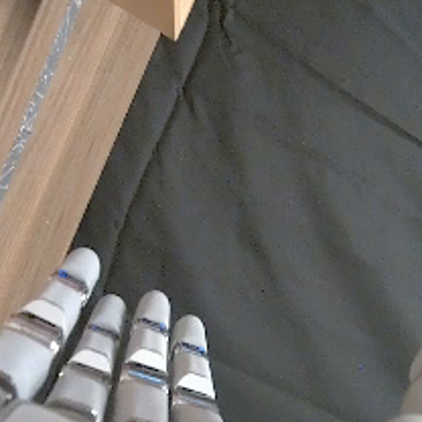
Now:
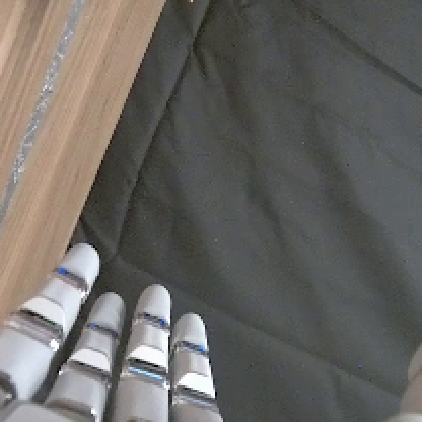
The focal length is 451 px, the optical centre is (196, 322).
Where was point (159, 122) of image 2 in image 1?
[148, 164]
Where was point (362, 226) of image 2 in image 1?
[355, 269]
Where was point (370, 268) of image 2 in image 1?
[364, 312]
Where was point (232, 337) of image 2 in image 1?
[225, 383]
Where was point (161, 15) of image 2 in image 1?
[150, 59]
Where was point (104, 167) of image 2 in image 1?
[91, 208]
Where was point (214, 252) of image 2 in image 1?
[203, 295]
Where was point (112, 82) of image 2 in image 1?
[99, 124]
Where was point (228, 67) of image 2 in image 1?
[217, 111]
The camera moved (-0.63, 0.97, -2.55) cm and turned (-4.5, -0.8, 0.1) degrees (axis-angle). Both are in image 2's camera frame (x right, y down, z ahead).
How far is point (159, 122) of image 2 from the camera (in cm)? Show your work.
Match in image 1: (148, 164)
Lens distortion: small, but non-square pixels can throw off triangulation
Estimated depth ≈ 60.7 cm
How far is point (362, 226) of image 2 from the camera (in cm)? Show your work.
Match in image 1: (355, 269)
Lens distortion: small, but non-square pixels can throw off triangulation
Estimated depth ≈ 65.5 cm
